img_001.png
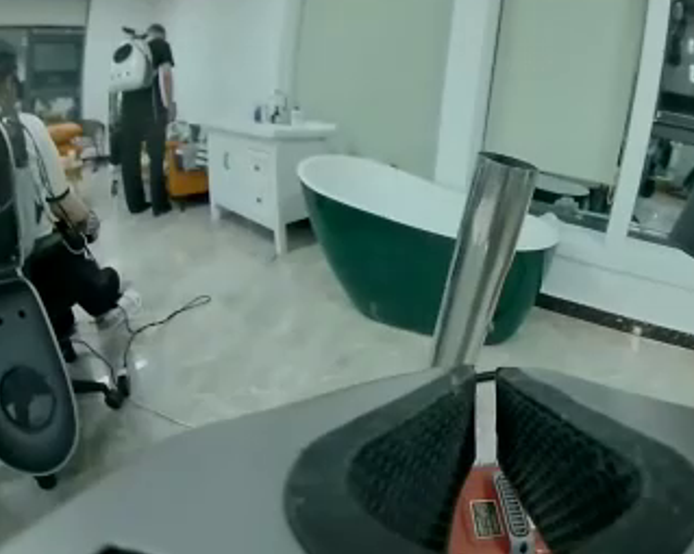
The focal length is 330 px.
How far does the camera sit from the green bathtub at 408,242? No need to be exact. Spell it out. one hundred twenty-two centimetres
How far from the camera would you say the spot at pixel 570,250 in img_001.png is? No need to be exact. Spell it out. one hundred thirty-three centimetres
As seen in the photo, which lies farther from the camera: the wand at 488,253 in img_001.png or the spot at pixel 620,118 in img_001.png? the spot at pixel 620,118 in img_001.png
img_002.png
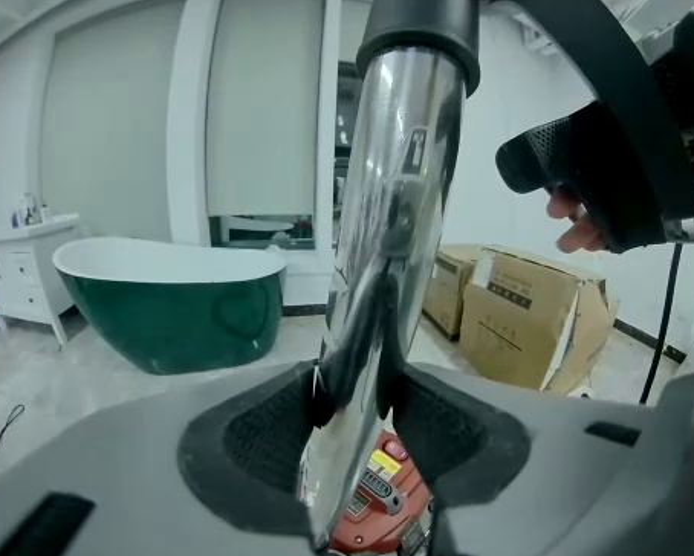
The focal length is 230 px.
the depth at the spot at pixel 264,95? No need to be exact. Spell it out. one hundred twenty-three centimetres
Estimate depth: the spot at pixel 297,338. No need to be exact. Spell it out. one hundred forty-four centimetres
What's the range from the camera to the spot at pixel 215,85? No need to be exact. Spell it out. one hundred thirteen centimetres
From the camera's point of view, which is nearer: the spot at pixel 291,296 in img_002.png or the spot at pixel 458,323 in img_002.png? the spot at pixel 458,323 in img_002.png
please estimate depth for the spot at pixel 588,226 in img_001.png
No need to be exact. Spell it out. one hundred forty-three centimetres
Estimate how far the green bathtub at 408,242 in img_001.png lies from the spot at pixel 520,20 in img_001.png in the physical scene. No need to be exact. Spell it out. one hundred thirty-four centimetres
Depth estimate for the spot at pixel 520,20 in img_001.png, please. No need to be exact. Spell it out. one hundred twenty-one centimetres
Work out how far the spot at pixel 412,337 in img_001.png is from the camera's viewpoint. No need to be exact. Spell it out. one hundred forty-seven centimetres
